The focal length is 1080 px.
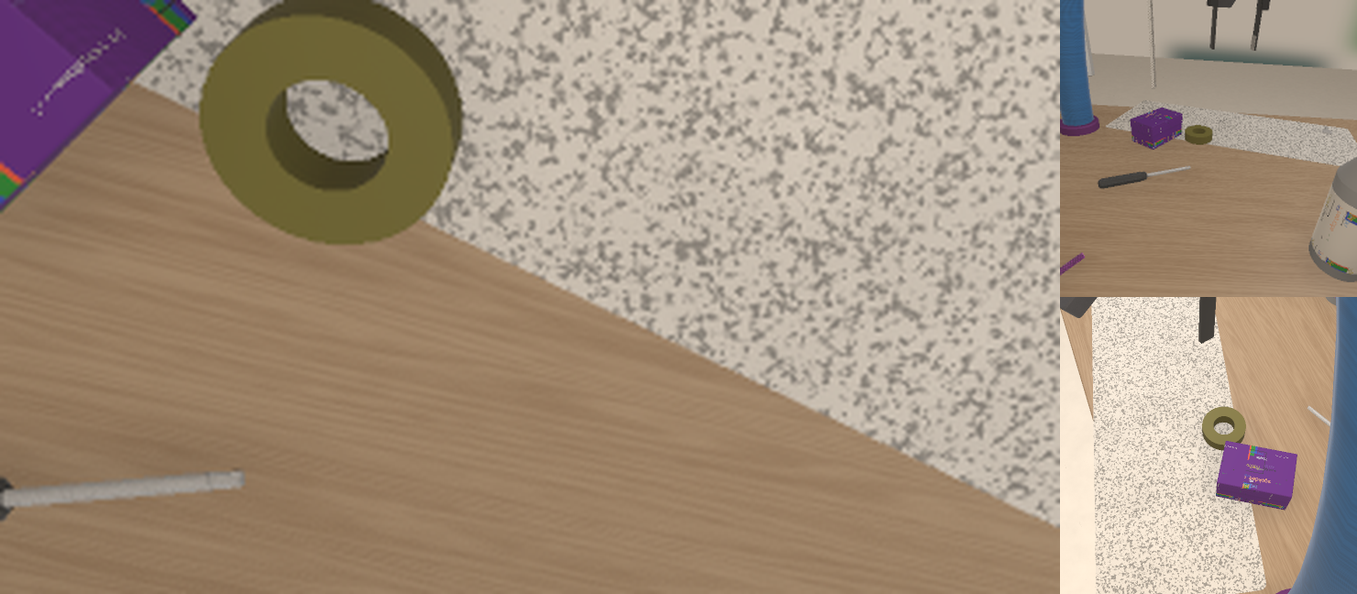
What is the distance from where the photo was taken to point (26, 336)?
0.362 metres

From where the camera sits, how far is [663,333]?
339 mm

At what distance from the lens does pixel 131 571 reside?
41.7 centimetres

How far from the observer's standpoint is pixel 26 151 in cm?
26.2

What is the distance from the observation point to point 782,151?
0.301 meters

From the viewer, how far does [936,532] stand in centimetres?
37.5

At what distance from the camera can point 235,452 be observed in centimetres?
38.1
